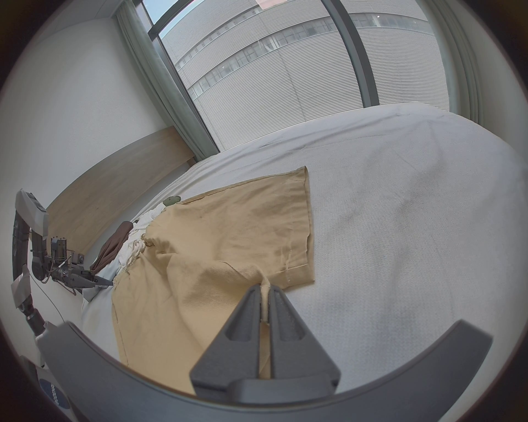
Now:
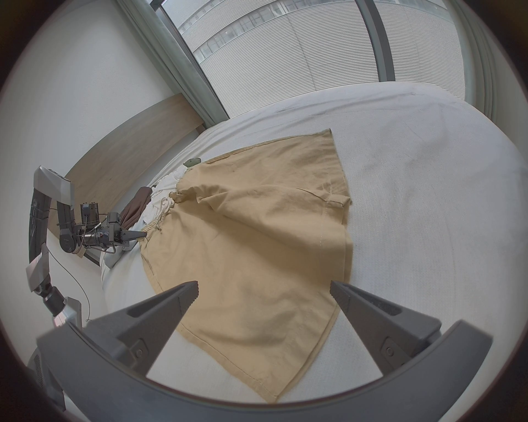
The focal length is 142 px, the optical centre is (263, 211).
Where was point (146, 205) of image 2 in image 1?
[123, 243]
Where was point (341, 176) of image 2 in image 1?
[305, 237]
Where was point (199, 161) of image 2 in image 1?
[178, 199]
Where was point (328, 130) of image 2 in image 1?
[303, 168]
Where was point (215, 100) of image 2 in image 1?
[205, 134]
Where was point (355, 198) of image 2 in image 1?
[321, 272]
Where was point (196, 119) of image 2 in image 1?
[187, 152]
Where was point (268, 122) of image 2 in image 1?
[248, 159]
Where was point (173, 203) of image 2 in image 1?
[144, 246]
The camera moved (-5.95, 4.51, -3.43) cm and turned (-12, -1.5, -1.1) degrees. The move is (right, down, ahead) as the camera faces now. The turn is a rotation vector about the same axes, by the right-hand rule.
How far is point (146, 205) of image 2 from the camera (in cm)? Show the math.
In image 1: (123, 243)
Lens distortion: too large to triangulate
Depth by eye ≈ 44.2 cm
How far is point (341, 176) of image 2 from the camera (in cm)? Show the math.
In image 1: (305, 237)
Lens distortion: too large to triangulate
Depth by eye ≈ 18.4 cm
